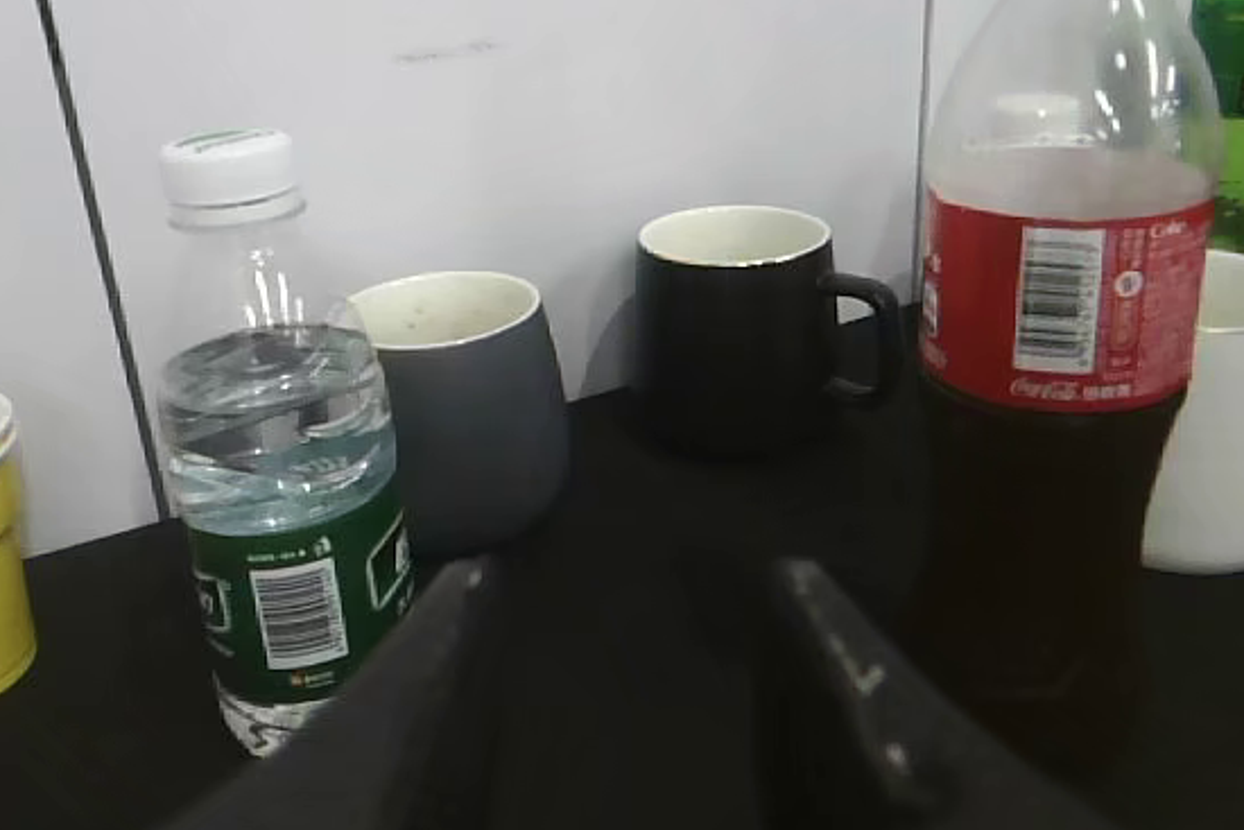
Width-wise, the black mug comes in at 10.7 centimetres.
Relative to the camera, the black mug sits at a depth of 41.0 centimetres.
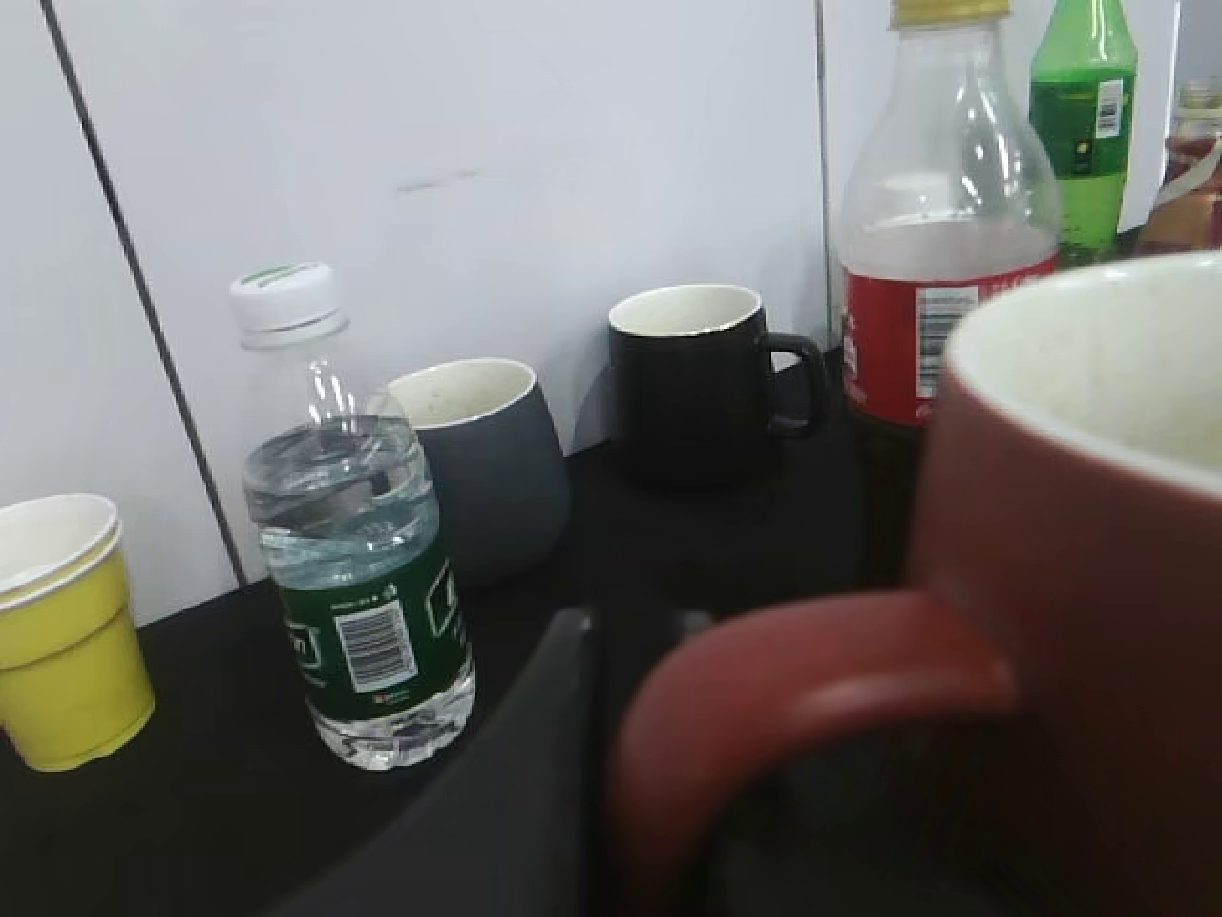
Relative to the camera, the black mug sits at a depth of 42.9 centimetres.
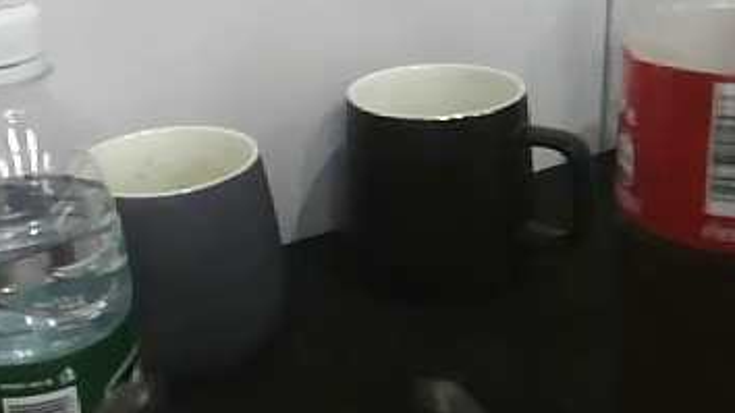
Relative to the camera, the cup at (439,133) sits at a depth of 40.8 centimetres.
